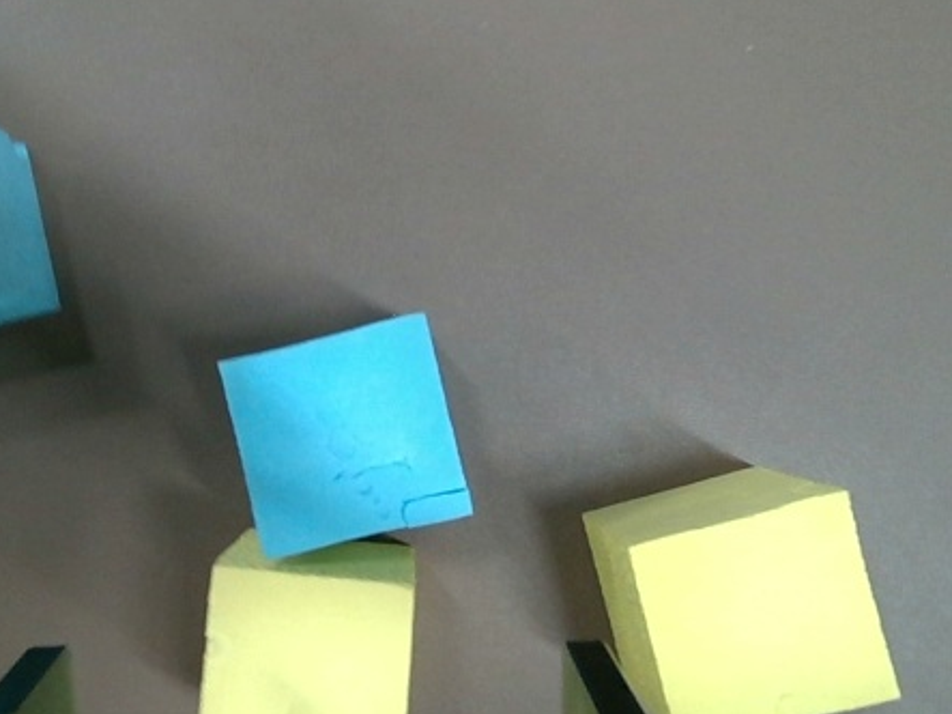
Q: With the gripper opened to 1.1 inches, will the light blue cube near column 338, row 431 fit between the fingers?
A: nope
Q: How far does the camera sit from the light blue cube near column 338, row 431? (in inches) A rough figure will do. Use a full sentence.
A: From the viewpoint of this photo, the light blue cube near column 338, row 431 is 9 inches away.
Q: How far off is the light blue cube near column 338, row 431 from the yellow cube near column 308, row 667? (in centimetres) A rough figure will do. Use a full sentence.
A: The estimated distance from the light blue cube near column 338, row 431 to the yellow cube near column 308, row 667 is 7 centimetres.
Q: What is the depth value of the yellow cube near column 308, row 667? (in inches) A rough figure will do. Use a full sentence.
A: The depth of the yellow cube near column 308, row 667 is 9 inches.
